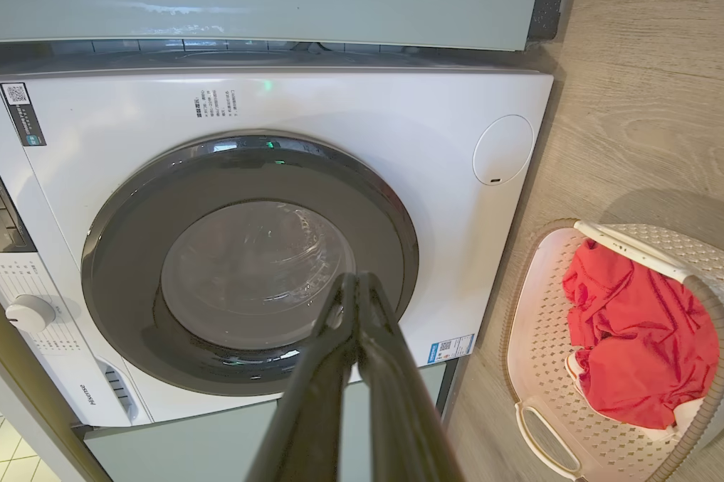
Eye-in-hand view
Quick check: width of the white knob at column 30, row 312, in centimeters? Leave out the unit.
5.3
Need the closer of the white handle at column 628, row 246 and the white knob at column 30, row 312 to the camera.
white handle
